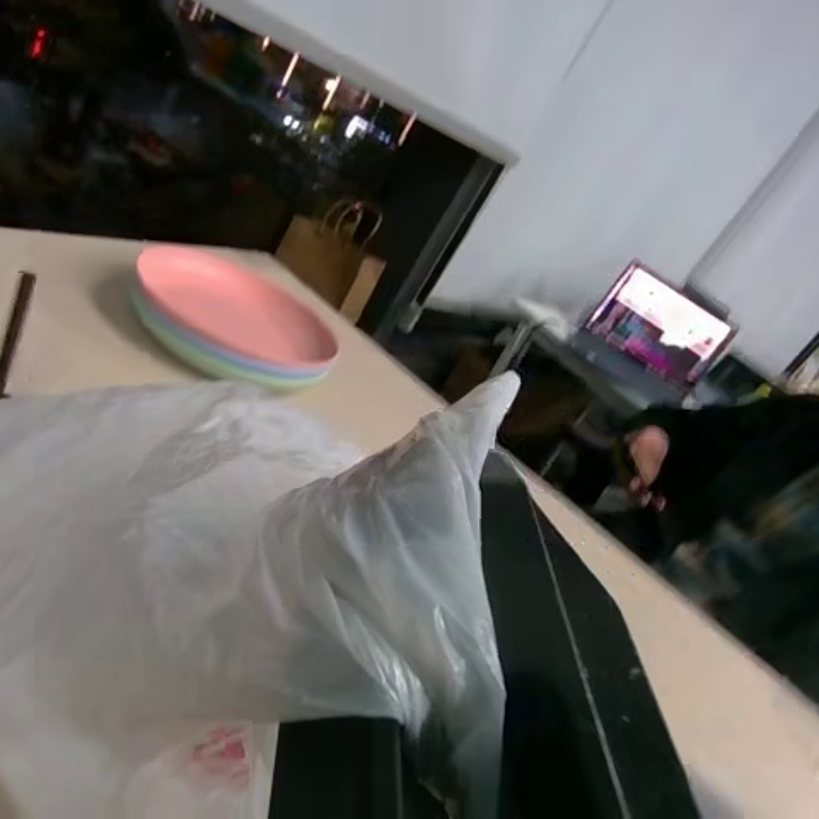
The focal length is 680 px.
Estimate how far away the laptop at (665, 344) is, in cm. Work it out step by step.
True size: about 31.6 cm
Endpoints: (599, 302), (707, 371)
Size in pixels = sqrt((707 - 599)^2 + (371 - 302)^2) = 128 px
Depth = focal length * true size / size in pixels = 680 * 31.6 / 128 = 167.9 cm
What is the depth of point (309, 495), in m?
0.072
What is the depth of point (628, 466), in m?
1.042
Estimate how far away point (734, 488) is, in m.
0.965
